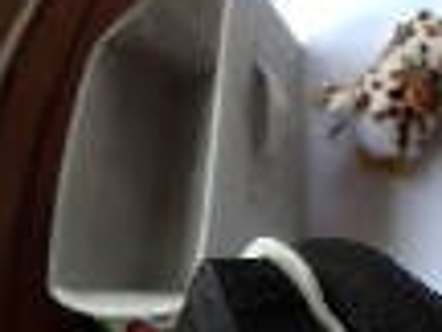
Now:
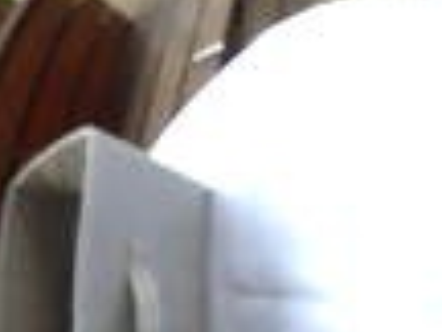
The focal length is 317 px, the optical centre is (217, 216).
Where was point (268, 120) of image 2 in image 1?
out of view
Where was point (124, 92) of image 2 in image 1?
hidden
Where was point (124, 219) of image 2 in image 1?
[254, 30]
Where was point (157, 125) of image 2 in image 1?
hidden
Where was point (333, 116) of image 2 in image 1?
out of view
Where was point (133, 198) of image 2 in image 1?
[258, 19]
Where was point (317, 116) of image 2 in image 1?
out of view
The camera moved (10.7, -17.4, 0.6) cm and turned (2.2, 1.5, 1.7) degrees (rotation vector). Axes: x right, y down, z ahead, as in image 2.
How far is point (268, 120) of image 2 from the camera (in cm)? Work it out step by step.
Same point in image 1: out of view, so can't triangulate
Depth ≈ 35.5 cm
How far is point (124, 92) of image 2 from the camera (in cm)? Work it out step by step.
Same point in image 1: hidden, so can't triangulate
Depth ≈ 121.8 cm
